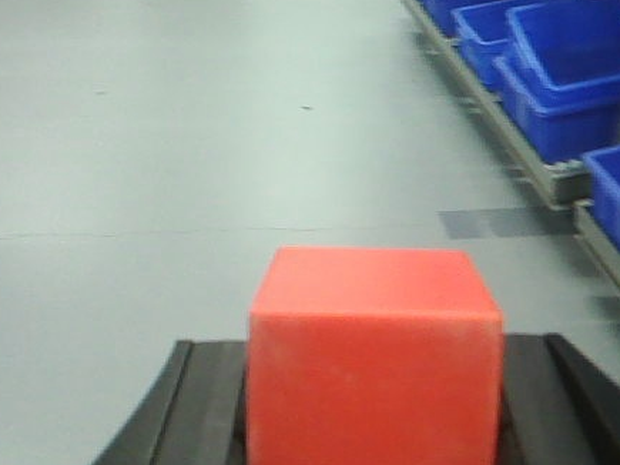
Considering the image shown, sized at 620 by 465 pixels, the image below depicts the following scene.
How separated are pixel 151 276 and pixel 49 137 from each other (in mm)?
839

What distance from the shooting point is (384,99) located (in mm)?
2508

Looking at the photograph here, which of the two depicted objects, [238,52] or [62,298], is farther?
[238,52]

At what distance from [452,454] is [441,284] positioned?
24 millimetres

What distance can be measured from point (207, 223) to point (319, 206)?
1.001 ft

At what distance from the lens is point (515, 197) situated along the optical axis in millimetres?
1965

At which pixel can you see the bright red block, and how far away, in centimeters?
(374, 405), 10.1 centimeters

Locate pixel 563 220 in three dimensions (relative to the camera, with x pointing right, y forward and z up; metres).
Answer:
(0.678, 1.846, 0.031)

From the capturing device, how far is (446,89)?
8.415ft

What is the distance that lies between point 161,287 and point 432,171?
34.20 inches

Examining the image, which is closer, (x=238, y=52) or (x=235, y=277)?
(x=235, y=277)

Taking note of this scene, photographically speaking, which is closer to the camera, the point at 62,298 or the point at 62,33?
the point at 62,298

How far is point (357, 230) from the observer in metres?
1.847

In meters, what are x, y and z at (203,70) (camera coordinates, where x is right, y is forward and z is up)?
(-0.410, 2.738, 0.625)

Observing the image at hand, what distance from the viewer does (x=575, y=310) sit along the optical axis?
1575 mm

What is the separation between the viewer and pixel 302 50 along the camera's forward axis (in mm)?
2903

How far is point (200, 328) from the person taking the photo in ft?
5.109

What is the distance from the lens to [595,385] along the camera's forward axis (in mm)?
100
